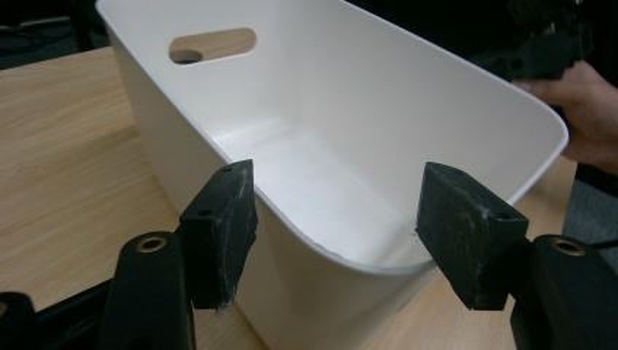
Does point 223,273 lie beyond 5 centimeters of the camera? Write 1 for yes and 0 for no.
1
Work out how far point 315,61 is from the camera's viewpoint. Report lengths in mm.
322 millimeters
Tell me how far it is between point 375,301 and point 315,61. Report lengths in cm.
27 centimeters
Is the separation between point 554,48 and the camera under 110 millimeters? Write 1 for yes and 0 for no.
0
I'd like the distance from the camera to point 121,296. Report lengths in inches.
2 inches
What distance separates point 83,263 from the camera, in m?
0.23 meters
